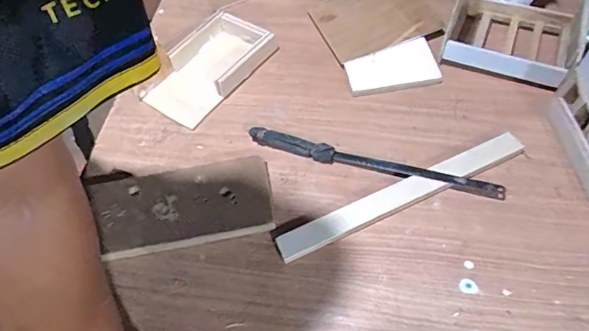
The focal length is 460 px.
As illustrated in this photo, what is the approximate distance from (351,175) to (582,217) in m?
0.261

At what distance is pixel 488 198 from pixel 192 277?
0.345 m

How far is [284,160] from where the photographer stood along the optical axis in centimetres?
57.2

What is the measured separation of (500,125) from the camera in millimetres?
578

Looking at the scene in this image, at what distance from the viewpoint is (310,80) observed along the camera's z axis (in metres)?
0.640

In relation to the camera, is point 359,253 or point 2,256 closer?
point 2,256

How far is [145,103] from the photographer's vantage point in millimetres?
634

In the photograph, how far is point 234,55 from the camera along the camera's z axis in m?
0.659

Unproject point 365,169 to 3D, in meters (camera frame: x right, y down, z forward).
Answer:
(0.086, 0.004, 0.553)

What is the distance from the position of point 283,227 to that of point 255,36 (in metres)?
0.296

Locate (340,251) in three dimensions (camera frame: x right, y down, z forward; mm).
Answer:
(50, 93, 502)

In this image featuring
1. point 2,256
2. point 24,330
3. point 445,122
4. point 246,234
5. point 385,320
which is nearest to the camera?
point 2,256

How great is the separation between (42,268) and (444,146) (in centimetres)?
46.6

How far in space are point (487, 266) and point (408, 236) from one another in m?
0.086

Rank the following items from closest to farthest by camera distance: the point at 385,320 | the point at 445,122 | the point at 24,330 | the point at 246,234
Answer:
1. the point at 24,330
2. the point at 385,320
3. the point at 246,234
4. the point at 445,122

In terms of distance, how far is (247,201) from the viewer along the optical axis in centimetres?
52.0

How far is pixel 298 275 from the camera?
19.32 inches

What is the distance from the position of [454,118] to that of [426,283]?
0.229 m

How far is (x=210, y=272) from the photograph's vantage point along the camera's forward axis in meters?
0.498

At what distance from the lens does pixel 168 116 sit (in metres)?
0.626

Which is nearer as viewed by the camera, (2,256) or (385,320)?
(2,256)

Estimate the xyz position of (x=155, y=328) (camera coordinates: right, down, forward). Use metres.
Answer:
(-0.143, 0.167, 0.472)

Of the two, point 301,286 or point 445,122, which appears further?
point 445,122
